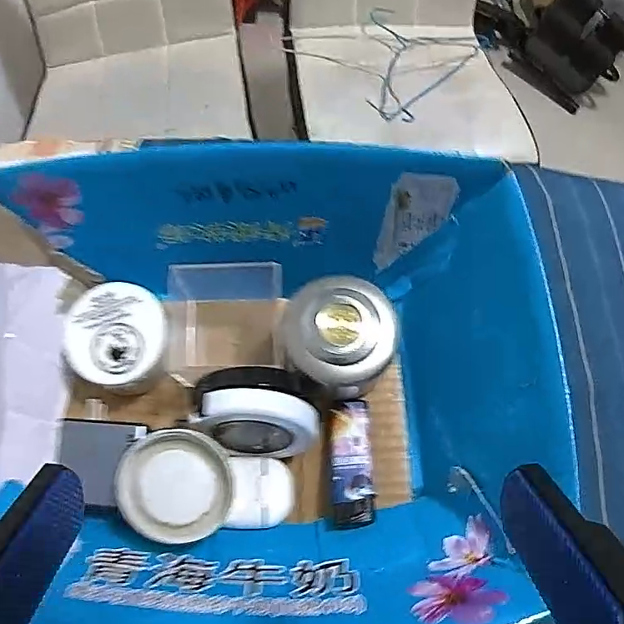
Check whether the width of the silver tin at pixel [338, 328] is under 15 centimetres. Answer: Yes.
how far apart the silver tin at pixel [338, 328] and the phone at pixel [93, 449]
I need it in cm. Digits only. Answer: 15.8
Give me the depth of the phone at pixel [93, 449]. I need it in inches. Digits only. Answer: 10.8
